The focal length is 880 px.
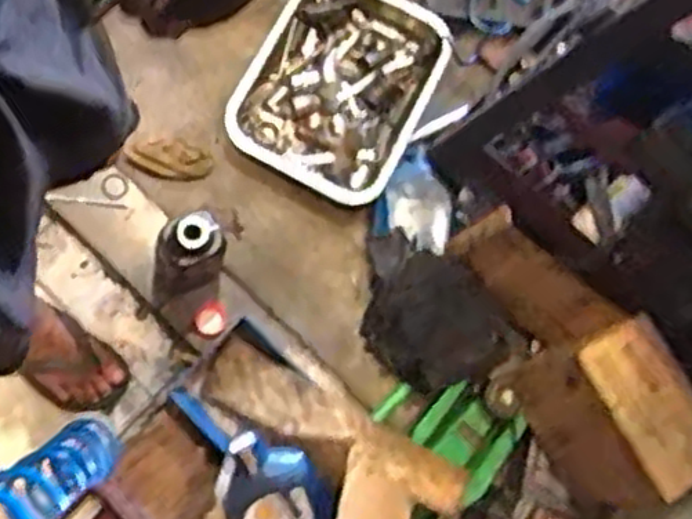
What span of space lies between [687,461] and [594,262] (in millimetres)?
259

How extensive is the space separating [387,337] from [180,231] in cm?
37.2

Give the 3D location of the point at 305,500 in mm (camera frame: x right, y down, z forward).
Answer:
(-54, 278, 1070)

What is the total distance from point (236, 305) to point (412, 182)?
31.5cm

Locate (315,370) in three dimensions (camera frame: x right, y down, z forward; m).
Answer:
(-0.049, 0.150, 1.254)

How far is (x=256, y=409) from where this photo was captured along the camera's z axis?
1.235 m

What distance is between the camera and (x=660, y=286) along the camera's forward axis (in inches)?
48.22

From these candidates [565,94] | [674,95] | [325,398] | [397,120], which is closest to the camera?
[674,95]

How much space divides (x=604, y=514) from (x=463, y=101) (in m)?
0.621

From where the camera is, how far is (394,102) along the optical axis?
4.519 feet

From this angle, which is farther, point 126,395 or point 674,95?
point 126,395

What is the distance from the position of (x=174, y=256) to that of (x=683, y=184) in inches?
24.15

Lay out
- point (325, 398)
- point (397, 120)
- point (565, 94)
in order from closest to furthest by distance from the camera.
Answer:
point (565, 94) < point (325, 398) < point (397, 120)

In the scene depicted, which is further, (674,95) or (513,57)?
(513,57)

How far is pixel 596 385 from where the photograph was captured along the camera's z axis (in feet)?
3.580

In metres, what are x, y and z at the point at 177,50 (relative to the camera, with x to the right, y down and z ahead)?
(-0.280, -0.347, 1.414)

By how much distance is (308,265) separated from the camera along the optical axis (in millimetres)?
1337

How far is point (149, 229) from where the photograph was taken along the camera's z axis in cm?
132.3

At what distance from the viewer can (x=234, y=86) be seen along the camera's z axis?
54.42 inches

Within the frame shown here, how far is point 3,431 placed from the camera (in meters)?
1.190

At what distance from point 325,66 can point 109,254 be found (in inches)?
17.62

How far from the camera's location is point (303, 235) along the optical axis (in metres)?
1.337

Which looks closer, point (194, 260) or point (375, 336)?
point (194, 260)
